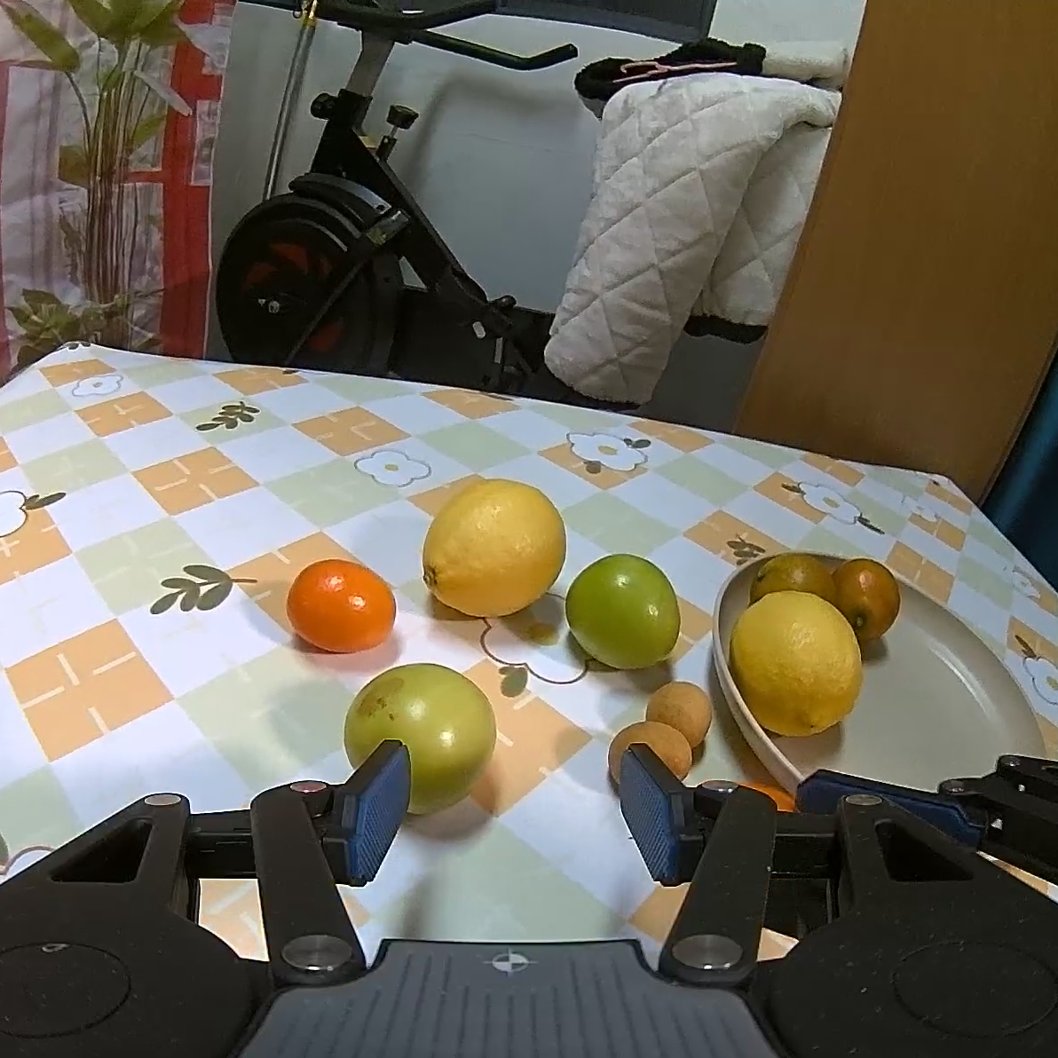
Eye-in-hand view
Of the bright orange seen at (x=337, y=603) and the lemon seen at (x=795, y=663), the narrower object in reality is the bright orange.
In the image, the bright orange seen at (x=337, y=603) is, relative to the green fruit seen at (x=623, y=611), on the left.
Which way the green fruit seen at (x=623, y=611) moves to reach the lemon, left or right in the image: right.
